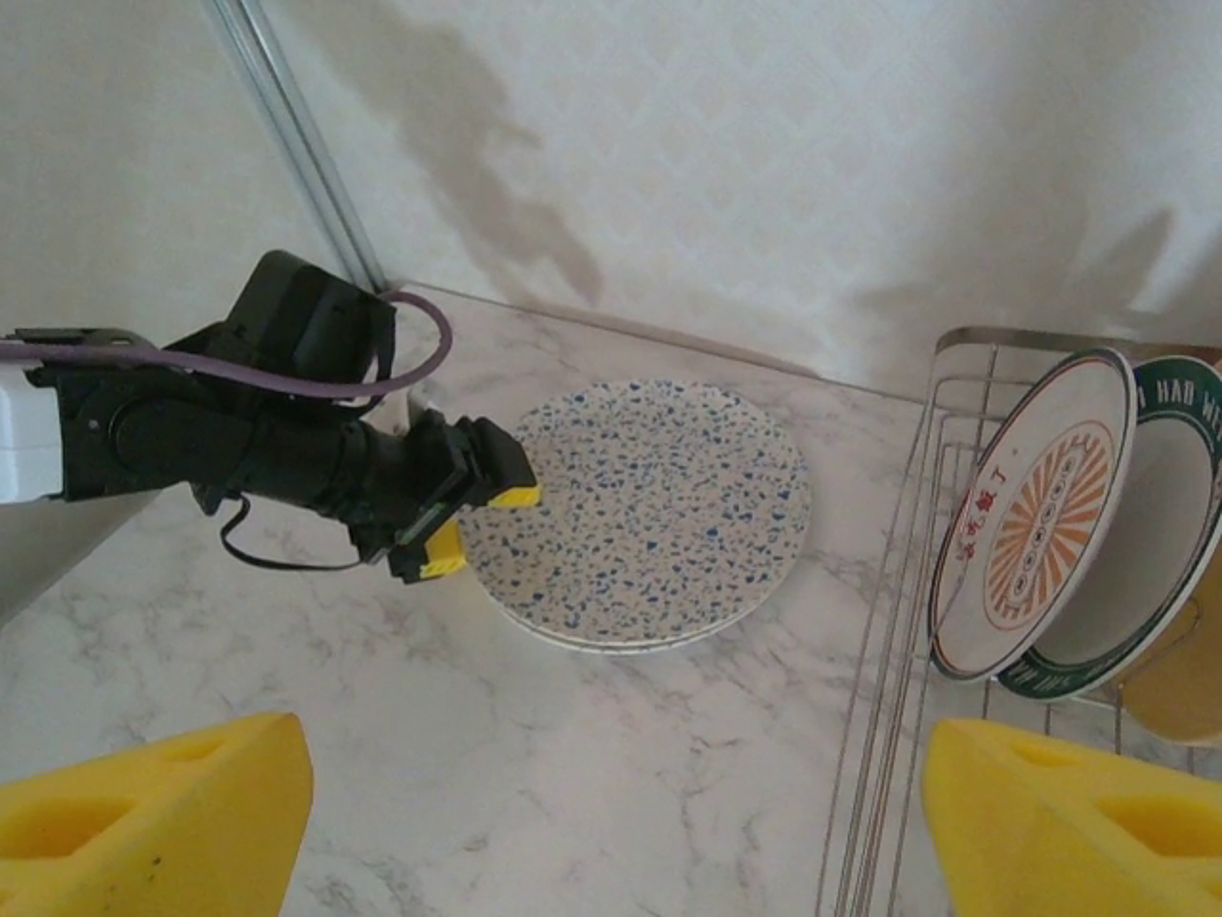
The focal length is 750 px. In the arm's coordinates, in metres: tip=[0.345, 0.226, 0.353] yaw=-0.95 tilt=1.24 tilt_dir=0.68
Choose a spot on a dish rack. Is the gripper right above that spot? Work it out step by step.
Dish rack: pixel (888, 631)
Spot straight below the gripper: below the image
Error right in the image: about 0.112 m
Error up in the image: about 0.217 m
Image right, in the arm's axes = (cos(yaw), sin(yaw)) = (cos(-0.95), sin(-0.95)) = (0.582, -0.813)
Image up, in the arm's axes = (-sin(yaw), cos(yaw)) = (0.813, 0.582)
Move = error right * image right + error up * image up = 0.112 * (0.582, -0.813) + 0.217 * (0.813, 0.582) = (0.242, 0.035) m
Goal = tip + move = (0.345, 0.226) + (0.242, 0.035) = (0.587, 0.261) m
Length of the move = sqrt(0.242^2 + 0.035^2) = 0.245 m
Lined up (within 0.02 m)? 0.245 >= 0.02, so no
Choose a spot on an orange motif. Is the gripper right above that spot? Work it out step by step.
Orange motif: pixel (1032, 516)
Spot straight below the gripper: below the image
Error right in the image: about 0.178 m
Error up in the image: about 0.220 m
Image right, in the arm's axes = (cos(yaw), sin(yaw)) = (cos(-0.95), sin(-0.95)) = (0.582, -0.813)
Image up, in the arm's axes = (-sin(yaw), cos(yaw)) = (0.813, 0.582)
Move = error right * image right + error up * image up = 0.178 * (0.582, -0.813) + 0.220 * (0.813, 0.582) = (0.282, -0.017) m
Goal = tip + move = (0.345, 0.226) + (0.282, -0.017) = (0.627, 0.209) m
Length of the move = sqrt(0.282^2 + (-0.017)^2) = 0.283 m
Lined up (within 0.02 m)? 0.283 >= 0.02, so no
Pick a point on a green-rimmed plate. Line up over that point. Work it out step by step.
Green-rimmed plate: pixel (1146, 554)
Spot straight below the gripper: below the image
Error right in the image: about 0.194 m
Error up in the image: about 0.159 m
Image right, in the arm's axes = (cos(yaw), sin(yaw)) = (cos(-0.95), sin(-0.95)) = (0.582, -0.813)
Image up, in the arm's axes = (-sin(yaw), cos(yaw)) = (0.813, 0.582)
Move = error right * image right + error up * image up = 0.194 * (0.582, -0.813) + 0.159 * (0.813, 0.582) = (0.242, -0.065) m
Goal = tip + move = (0.345, 0.226) + (0.242, -0.065) = (0.587, 0.161) m
Length of the move = sqrt(0.242^2 + (-0.065)^2) = 0.251 m
Lined up before the move (within 0.02 m)? 0.251 >= 0.02, so no
